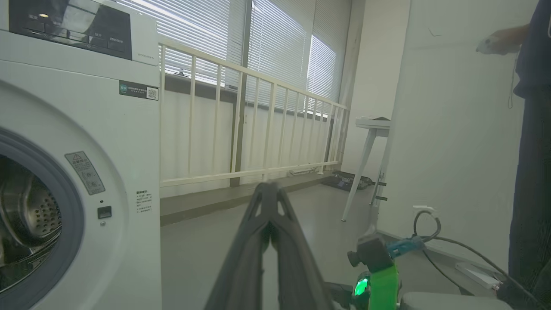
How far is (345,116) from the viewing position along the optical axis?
8.262 feet

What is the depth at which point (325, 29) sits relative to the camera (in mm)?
2149

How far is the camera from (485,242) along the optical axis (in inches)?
36.98

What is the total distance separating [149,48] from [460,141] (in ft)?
4.293

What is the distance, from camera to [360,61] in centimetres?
245.1

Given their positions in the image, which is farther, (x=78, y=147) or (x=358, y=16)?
(x=358, y=16)

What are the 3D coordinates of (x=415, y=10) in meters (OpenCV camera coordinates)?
(0.756, -0.749, 1.097)

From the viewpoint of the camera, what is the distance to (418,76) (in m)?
1.105

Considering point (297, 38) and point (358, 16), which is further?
point (358, 16)

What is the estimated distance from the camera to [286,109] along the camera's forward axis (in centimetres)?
176.5

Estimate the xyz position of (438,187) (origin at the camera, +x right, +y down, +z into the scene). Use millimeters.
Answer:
(840, 195, 1066)

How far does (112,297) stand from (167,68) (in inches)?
43.16

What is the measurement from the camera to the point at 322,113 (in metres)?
2.166

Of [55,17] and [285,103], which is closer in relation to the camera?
[55,17]

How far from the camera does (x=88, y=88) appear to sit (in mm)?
322

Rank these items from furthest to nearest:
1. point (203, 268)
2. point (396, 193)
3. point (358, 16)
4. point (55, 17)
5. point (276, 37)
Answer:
point (358, 16) > point (276, 37) > point (396, 193) > point (203, 268) > point (55, 17)

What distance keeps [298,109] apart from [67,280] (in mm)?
1736

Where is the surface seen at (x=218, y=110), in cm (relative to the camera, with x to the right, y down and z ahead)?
(-37.8, -26.2, 141.4)

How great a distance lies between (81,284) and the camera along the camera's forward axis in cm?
35.8

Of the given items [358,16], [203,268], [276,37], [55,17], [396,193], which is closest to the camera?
[55,17]

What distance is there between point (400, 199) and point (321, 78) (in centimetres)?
149.0

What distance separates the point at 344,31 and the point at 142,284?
2778 mm

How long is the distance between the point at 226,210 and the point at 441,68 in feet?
4.961
